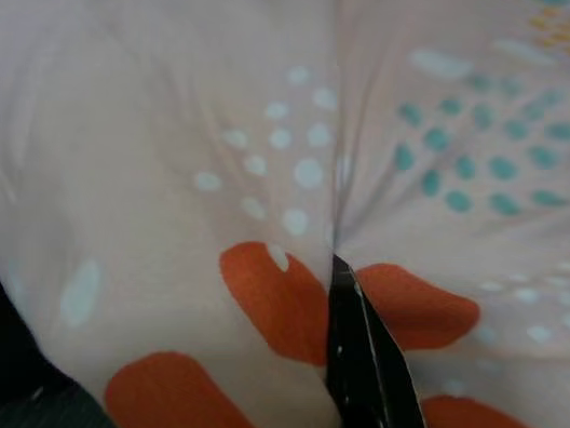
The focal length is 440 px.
How far does the spot at pixel column 424, row 147 lie from the point of view of this shot? Reply in plain English.
The camera sees the spot at pixel column 424, row 147 at a depth of 113 millimeters.
How much distance lies between the spot at pixel column 424, row 147 and the spot at pixel column 466, row 283, point to point? Reply in plain English.
Straight-line distance, the spot at pixel column 424, row 147 to the spot at pixel column 466, row 283: 35 millimeters.
The spot at pixel column 141, row 305 is how far from the camera? Reply in plain English.
The distance from the camera to the spot at pixel column 141, row 305 is 72 millimeters.
what depth is the spot at pixel column 104, row 376 at
Reply in plain English.
Measured from the camera, the spot at pixel column 104, row 376 is 68 millimeters away.
Please report the distance between the lens and the spot at pixel column 466, row 283. Reply in plain English.
The camera is separated from the spot at pixel column 466, row 283 by 102 millimeters.
What depth would a depth sensor at the camera report for the spot at pixel column 188, row 28? Reply in plain English.
The depth at the spot at pixel column 188, row 28 is 117 millimeters.
